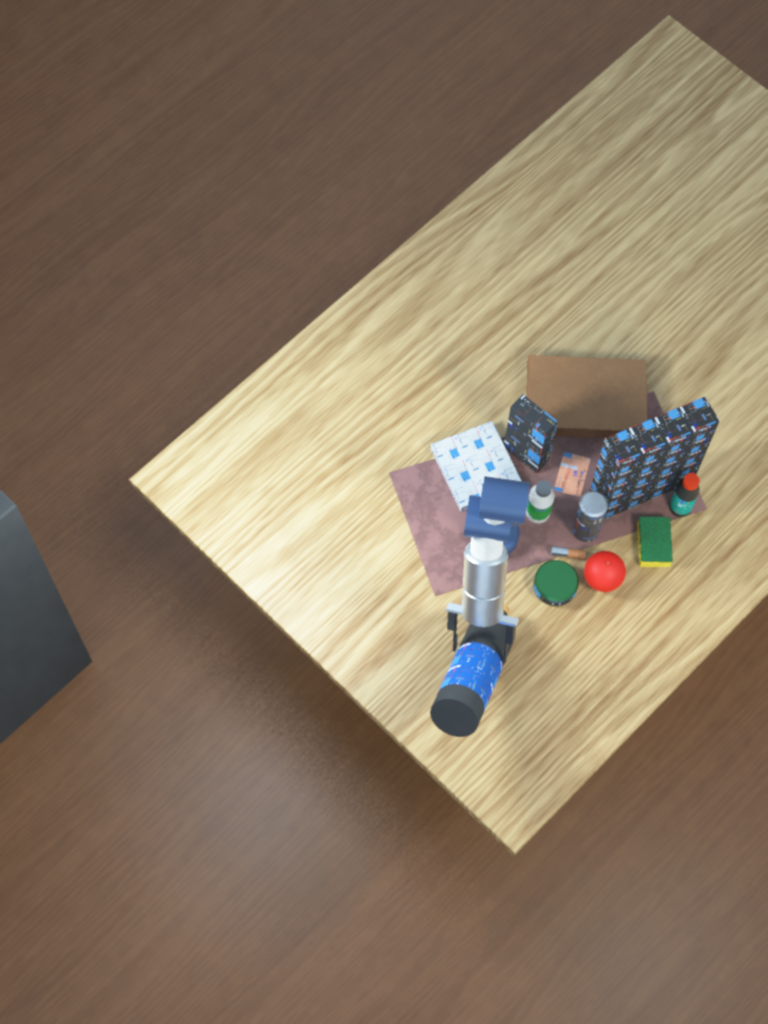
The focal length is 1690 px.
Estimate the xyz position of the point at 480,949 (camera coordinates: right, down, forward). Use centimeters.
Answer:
(20.8, 94.3, 365.0)

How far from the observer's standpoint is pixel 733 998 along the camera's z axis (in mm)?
3614

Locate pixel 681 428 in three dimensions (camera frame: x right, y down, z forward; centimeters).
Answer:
(54.1, -15.2, 308.2)

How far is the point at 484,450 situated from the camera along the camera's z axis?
3.335m

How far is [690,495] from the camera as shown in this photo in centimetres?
321.7

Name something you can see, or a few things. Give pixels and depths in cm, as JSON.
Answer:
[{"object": "can", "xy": [556, 583], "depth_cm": 321.7}, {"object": "sponge", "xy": [654, 541], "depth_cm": 325.3}]

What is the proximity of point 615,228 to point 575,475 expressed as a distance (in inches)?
22.94

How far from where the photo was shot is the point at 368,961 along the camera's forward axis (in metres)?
3.638

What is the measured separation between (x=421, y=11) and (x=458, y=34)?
126 millimetres

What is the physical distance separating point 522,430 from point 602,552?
278 millimetres

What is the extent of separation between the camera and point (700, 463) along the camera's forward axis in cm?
325.9

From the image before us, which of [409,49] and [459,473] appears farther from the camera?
[409,49]

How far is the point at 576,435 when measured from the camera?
132.59 inches

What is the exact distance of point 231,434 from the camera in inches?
132.79

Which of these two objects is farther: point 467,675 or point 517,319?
point 517,319

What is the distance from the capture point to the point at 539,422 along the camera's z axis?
10.446ft

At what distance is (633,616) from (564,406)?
1.457ft

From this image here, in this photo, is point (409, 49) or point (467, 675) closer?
point (467, 675)
